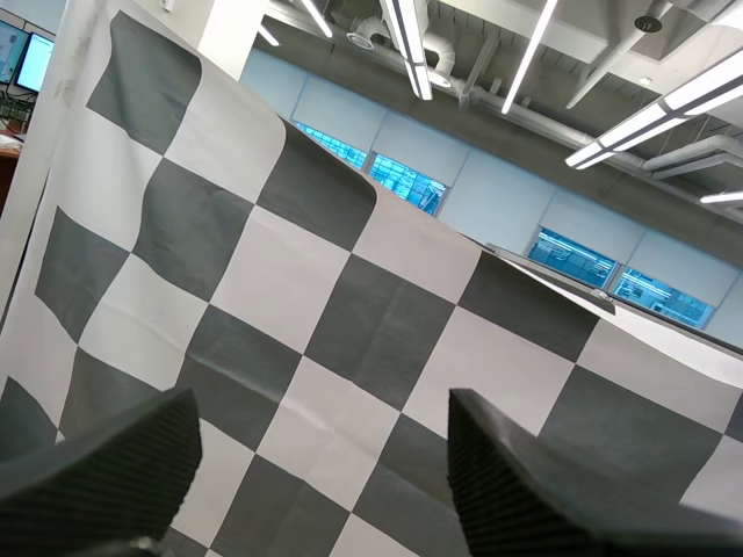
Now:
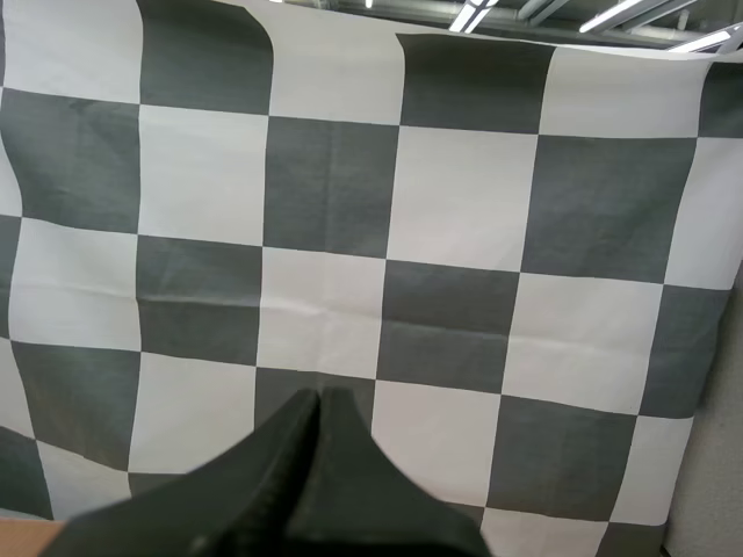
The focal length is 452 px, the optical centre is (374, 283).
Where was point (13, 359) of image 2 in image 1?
[72, 361]
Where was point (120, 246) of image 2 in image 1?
[191, 307]
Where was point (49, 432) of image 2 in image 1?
[70, 431]
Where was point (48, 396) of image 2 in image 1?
[82, 397]
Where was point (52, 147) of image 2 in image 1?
[176, 212]
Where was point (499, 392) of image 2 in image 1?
out of view
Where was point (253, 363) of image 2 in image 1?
[254, 449]
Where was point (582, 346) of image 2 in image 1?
out of view
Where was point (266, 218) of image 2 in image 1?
[315, 334]
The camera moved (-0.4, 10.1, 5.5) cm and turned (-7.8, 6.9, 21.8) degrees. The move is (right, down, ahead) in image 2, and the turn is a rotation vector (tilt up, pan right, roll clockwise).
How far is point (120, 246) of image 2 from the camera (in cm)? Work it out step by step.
Match in image 1: (191, 307)
Lens distortion: small
Without the rotation = (191, 307) rotated by (7.8, -6.9, -21.8) degrees = (139, 327)
Shift in y = 327 - 246 = 81 px
Pixels from centre = 327 - 283 = 44 px
Depth = (focal length * move down - pixels from centre * move ahead) / shift = (452 * 10.1 - 44 * 5.5) / 81 = (4565.2 - 242) / 81 = 4323.2 / 81 = 53.4 cm
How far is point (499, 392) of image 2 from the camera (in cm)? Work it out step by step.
Match in image 1: out of view, so can't triangulate
Depth by eye ≈ 54.5 cm
